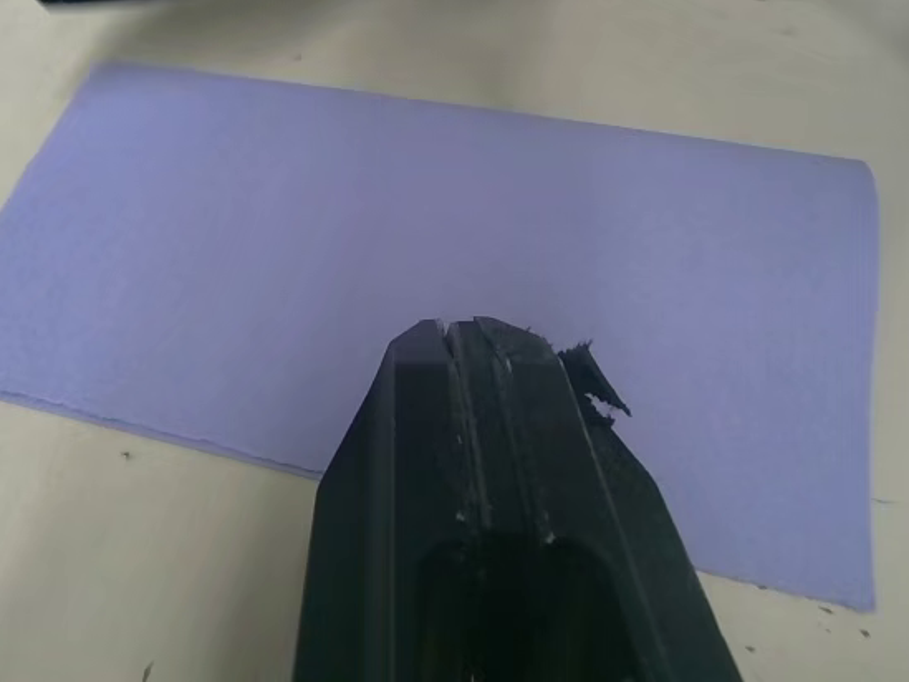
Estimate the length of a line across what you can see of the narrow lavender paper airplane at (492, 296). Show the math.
Actual size: about 15.6 cm
Edge pixels: (20, 182), (870, 388)
Size in the image = sqrt((870 - 20)^2 + (388 - 182)^2) = 875 px
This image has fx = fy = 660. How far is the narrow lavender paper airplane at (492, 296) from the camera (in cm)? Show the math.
Depth = focal length * actual size / size in the image = 660 * 15.6 / 875 = 11.8 cm
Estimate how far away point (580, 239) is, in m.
0.113
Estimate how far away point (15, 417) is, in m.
0.108
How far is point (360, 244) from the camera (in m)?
0.116
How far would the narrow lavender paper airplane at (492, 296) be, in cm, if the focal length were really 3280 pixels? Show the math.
Depth = focal length * actual size / size in the image = 3280 * 15.6 / 875 = 58.5 cm
